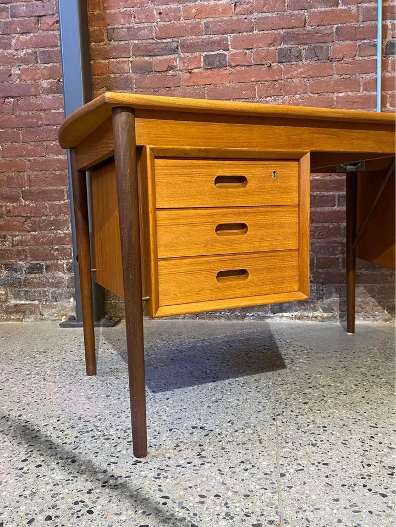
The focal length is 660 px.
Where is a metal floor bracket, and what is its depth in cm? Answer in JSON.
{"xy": [96, 324], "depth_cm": 245.2}
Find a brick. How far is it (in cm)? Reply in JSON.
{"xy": [281, 88], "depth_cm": 234.6}
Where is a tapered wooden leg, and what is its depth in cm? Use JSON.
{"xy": [131, 269], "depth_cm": 147.4}
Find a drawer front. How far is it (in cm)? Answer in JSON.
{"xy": [226, 230], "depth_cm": 157.6}
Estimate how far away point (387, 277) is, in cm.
239.5
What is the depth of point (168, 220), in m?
1.492
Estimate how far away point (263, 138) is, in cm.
155.3
